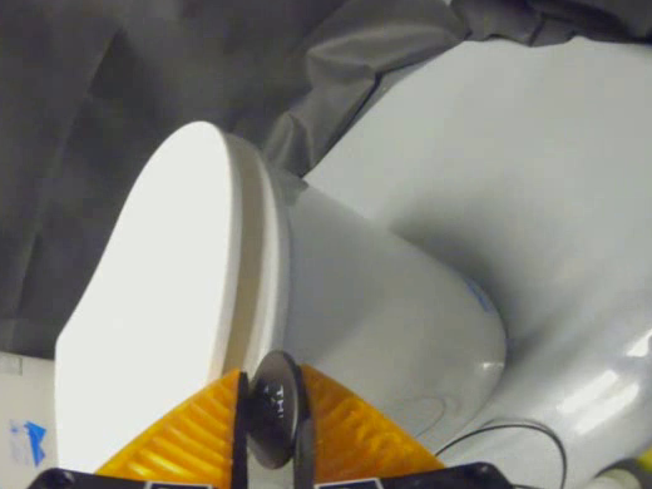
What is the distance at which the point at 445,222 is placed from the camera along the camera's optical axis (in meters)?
0.611

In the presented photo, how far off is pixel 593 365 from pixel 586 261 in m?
0.138

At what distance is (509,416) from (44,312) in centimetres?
117.3

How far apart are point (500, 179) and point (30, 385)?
0.775 m

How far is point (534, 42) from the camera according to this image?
0.520m

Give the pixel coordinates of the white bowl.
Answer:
[395,315]

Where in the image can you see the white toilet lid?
(156,282)

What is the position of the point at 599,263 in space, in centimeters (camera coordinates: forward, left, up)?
(38.0, -31.3, -3.2)

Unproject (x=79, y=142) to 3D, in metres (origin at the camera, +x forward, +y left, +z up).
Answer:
(0.767, 0.556, 0.261)

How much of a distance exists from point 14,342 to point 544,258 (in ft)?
4.483

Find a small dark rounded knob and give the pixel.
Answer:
[275, 408]

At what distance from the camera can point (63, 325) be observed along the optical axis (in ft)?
3.349

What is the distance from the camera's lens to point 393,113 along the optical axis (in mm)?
826

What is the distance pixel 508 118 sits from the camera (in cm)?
56.7

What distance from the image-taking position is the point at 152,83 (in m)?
0.784

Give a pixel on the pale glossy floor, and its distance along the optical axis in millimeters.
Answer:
(591, 208), 413 millimeters

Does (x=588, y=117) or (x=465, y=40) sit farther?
(x=465, y=40)

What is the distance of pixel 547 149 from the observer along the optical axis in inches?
19.48

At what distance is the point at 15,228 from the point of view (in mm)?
781

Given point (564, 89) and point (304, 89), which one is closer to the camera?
point (564, 89)
